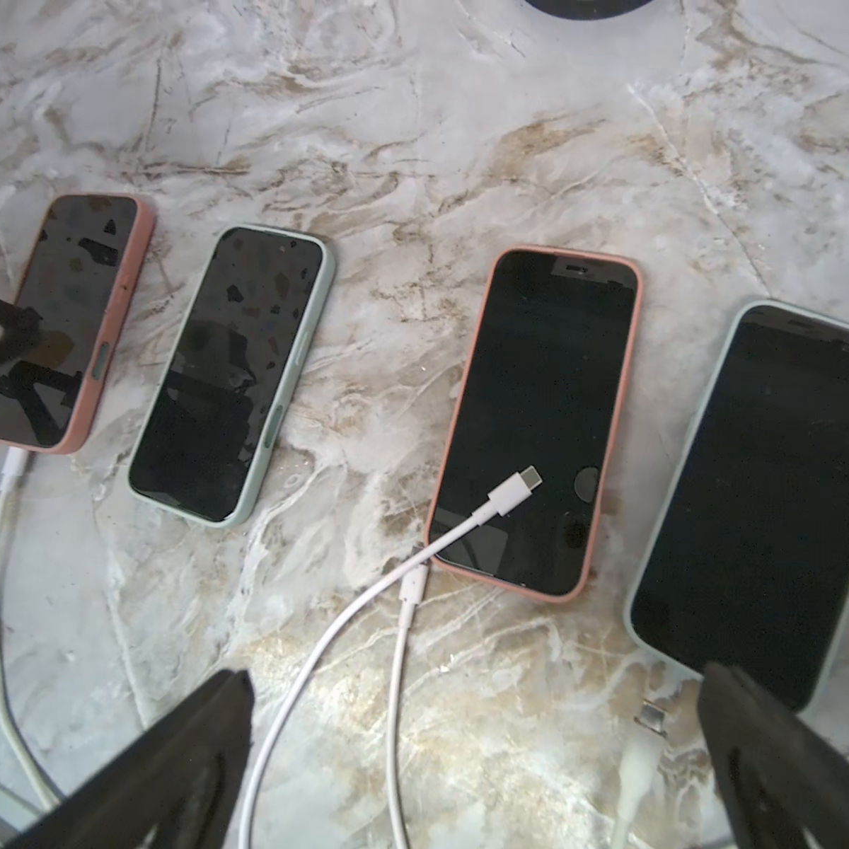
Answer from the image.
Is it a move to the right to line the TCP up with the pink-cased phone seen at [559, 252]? Yep
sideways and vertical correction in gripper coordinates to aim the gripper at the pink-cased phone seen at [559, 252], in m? The gripper should go 0.036 m right and 0.053 m up.
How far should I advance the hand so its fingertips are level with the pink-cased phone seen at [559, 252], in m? Around 0.178 m to go.
